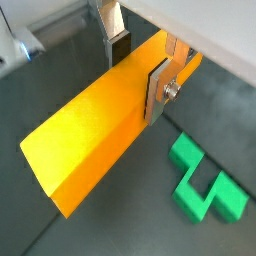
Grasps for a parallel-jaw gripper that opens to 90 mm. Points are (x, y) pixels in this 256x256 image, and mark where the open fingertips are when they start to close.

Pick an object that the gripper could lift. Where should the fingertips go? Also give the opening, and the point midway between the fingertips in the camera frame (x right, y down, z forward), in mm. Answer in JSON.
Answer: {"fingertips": [[175, 175], [210, 216]], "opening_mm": 88, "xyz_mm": [143, 105, 332]}

